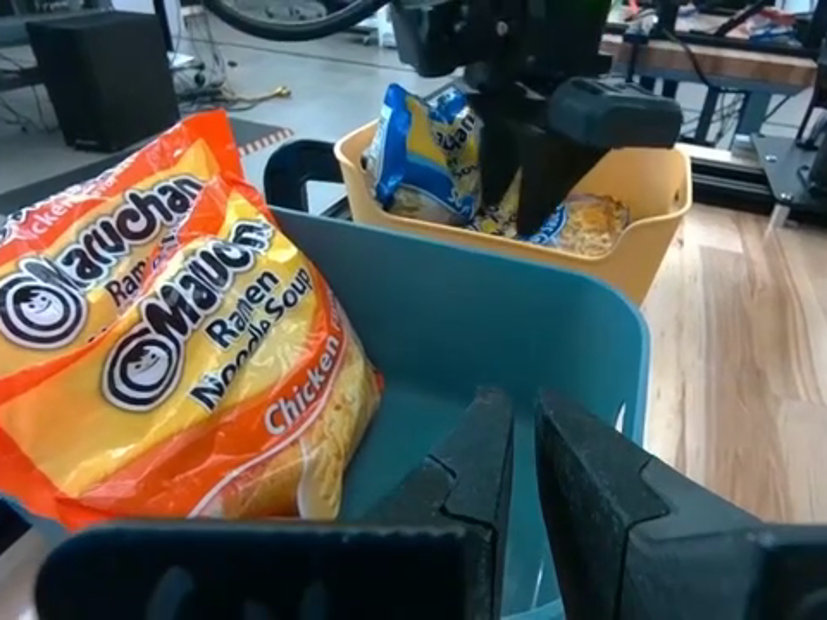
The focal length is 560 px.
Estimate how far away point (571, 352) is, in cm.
22.3
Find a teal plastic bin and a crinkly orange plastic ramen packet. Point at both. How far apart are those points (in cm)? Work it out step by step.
Teal plastic bin: at (471, 317), depth ≈ 23.7 cm
Crinkly orange plastic ramen packet: at (195, 415), depth ≈ 15.1 cm
Offset in the image plane ≈ 7.8 cm
Depth offset = 23.7 - 15.1 = 8.6 cm
Straight-line distance = √(offset in the image plane² + depth offset²) = √(7.8² + 8.6²) = 11.6 cm
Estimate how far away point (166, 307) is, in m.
0.152
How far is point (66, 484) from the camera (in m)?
0.124
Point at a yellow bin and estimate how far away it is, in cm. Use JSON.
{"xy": [640, 174], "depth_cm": 33.8}
